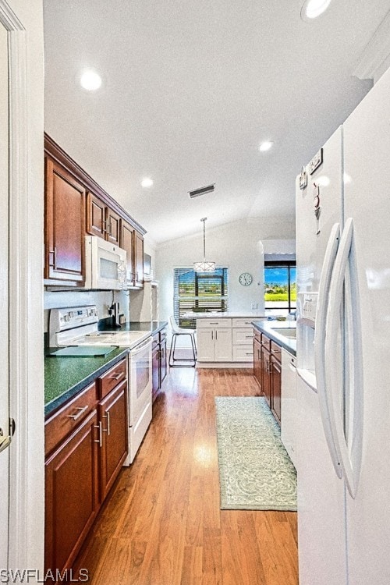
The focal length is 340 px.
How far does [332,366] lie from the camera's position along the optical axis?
2.72 ft

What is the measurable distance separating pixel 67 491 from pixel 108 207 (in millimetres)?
2192

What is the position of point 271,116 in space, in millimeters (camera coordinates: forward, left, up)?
(2970, -657, 1519)

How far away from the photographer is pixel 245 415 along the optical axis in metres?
3.59

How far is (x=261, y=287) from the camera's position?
7753 millimetres

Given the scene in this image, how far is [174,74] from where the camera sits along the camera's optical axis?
207 centimetres

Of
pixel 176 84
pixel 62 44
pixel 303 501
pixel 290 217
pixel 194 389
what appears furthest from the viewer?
pixel 290 217

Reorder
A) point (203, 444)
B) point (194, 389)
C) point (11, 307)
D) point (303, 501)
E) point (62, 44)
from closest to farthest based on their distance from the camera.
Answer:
point (11, 307)
point (303, 501)
point (62, 44)
point (203, 444)
point (194, 389)

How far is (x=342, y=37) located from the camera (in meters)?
2.05

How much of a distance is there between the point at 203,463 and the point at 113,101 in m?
2.58

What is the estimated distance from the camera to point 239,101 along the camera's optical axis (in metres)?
2.58

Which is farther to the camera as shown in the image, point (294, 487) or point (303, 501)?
point (294, 487)

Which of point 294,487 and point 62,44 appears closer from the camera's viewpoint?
point 62,44

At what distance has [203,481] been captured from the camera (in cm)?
233

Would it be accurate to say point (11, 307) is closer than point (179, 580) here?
Yes

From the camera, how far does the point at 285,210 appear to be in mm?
7255

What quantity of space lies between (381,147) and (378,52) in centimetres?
198

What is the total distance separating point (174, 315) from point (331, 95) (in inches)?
225

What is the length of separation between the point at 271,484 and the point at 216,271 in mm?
5843

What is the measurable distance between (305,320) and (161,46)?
5.38ft

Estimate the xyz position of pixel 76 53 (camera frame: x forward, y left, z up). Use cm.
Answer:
(170, 59, 119)

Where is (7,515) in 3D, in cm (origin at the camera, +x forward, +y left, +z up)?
(87, 48, -57)

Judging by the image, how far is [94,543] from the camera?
1718 millimetres
